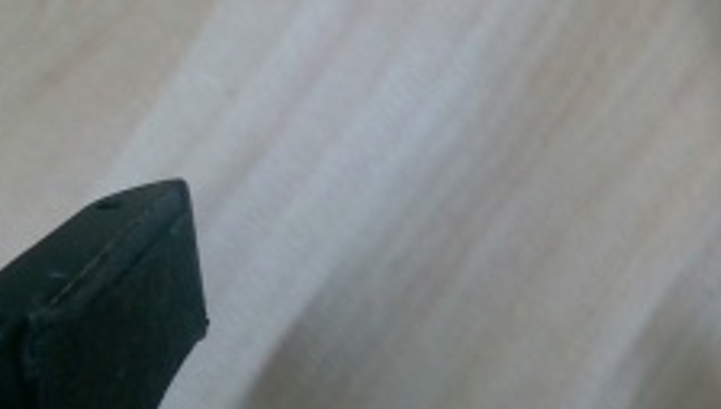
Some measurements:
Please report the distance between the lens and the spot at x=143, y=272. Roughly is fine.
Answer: Around 3 inches.
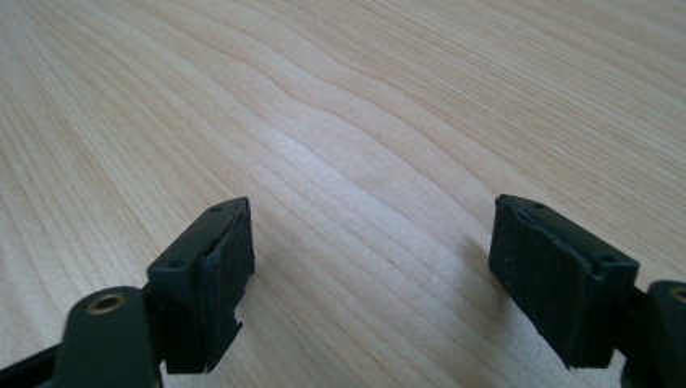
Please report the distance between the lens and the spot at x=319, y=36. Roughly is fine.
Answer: Around 6 inches.
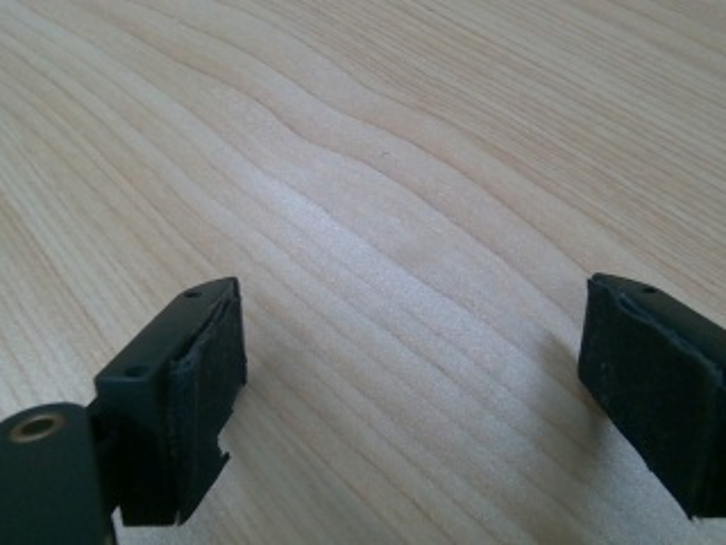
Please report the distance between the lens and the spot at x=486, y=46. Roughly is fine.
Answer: Around 6 inches.
